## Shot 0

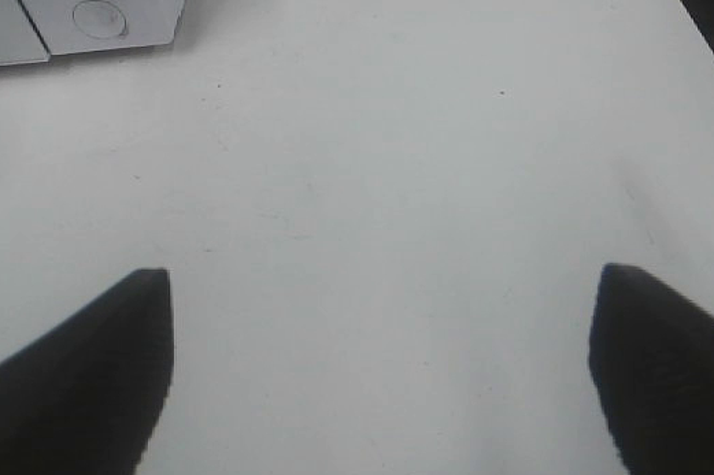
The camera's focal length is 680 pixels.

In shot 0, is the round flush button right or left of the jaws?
left

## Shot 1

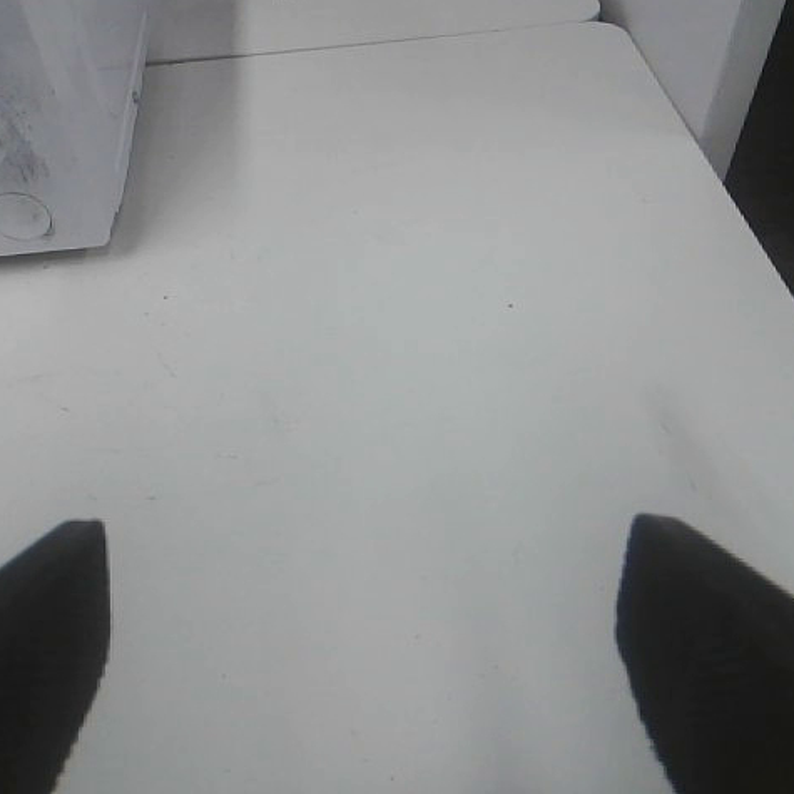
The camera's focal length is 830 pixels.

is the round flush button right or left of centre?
left

